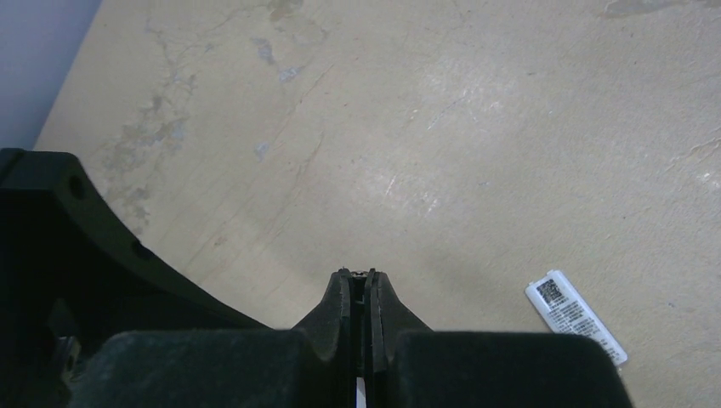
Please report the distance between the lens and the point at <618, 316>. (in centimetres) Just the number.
20.1
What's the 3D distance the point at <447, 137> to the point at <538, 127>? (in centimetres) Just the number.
5.7
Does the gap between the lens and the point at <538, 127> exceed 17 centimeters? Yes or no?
Yes
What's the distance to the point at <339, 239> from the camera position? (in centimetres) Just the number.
27.5
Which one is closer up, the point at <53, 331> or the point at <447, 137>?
point at <53, 331>
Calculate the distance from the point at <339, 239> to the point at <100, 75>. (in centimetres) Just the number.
38.0
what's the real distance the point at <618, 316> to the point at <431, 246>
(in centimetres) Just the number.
11.1
